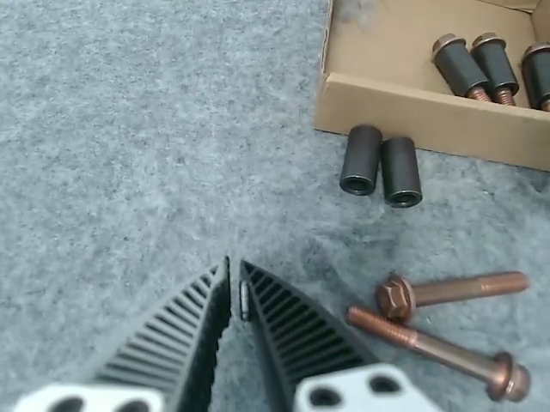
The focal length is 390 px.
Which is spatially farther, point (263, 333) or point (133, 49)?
point (133, 49)

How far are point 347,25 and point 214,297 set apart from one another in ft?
0.71

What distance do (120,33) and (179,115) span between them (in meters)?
0.07

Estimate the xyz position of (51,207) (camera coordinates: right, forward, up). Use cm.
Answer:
(-10.5, 18.3, 0.1)

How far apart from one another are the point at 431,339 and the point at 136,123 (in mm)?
178

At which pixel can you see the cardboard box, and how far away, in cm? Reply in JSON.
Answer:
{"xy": [412, 107], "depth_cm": 19.3}

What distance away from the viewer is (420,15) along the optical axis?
26.7 centimetres

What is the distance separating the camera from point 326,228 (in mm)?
189

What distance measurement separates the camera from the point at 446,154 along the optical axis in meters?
0.22

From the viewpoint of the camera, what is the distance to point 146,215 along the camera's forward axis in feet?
0.61

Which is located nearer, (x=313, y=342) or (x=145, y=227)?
(x=313, y=342)

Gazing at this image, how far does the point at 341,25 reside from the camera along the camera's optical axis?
0.25m

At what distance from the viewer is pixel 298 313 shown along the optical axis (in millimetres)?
101

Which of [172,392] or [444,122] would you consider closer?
[172,392]

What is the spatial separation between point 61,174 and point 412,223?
0.18 metres

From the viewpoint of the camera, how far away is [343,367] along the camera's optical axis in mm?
81

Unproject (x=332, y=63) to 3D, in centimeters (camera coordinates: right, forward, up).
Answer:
(3.6, 23.8, 9.0)

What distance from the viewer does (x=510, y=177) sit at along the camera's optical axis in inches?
8.31
